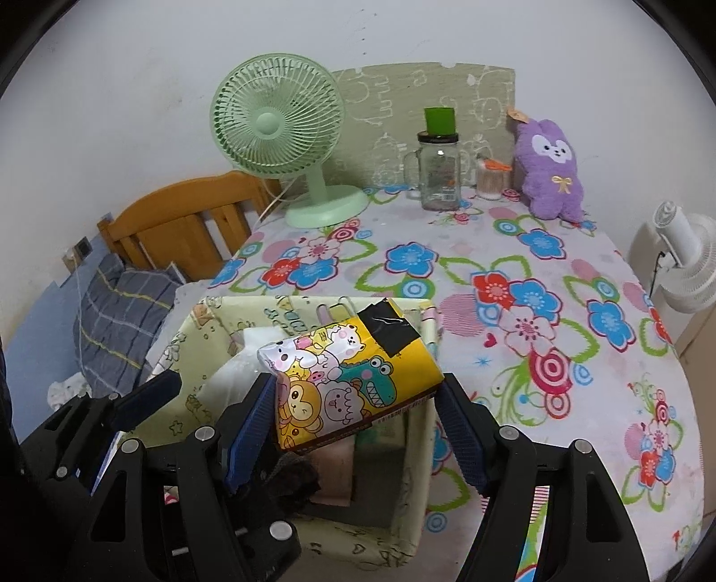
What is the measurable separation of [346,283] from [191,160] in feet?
2.08

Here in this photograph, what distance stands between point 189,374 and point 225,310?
6.3cm

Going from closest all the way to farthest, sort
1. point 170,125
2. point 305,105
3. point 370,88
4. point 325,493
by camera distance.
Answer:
point 325,493 → point 305,105 → point 370,88 → point 170,125

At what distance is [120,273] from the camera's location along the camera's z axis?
2.695 ft

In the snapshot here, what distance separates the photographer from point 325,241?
0.45 metres

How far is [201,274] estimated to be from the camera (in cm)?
87.6

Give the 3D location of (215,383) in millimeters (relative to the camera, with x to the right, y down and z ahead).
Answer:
(-102, 56, 177)

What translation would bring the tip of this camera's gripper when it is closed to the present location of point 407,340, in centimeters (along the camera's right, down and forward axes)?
(2.2, -2.2, -1.1)

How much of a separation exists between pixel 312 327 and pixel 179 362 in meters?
0.11

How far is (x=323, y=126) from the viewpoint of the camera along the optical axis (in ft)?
1.11

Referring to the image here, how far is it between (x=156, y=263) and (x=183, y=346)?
987 mm

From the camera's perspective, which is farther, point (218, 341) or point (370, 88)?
point (370, 88)

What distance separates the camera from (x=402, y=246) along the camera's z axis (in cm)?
39.3

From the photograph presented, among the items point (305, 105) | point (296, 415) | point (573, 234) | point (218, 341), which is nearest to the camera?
point (296, 415)

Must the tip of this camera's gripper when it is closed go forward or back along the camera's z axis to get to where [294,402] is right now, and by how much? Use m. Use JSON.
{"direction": "back", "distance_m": 0.021}

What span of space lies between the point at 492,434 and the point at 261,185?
2.229ft

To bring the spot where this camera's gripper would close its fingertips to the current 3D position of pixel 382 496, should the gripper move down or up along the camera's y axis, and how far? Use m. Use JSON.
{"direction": "down", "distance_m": 0.102}

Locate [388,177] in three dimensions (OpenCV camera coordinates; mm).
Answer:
(74, -294, 574)

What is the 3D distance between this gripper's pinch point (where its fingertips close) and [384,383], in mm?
24

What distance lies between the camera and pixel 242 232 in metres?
0.72

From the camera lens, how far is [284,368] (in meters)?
0.12

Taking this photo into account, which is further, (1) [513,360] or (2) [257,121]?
(2) [257,121]

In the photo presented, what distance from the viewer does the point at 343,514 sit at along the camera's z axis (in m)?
0.16

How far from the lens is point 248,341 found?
0.19 metres

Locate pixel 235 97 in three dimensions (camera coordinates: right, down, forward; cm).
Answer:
(-17.7, -30.9, 29.1)

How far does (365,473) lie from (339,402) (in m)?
0.12

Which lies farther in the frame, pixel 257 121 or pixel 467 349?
pixel 257 121
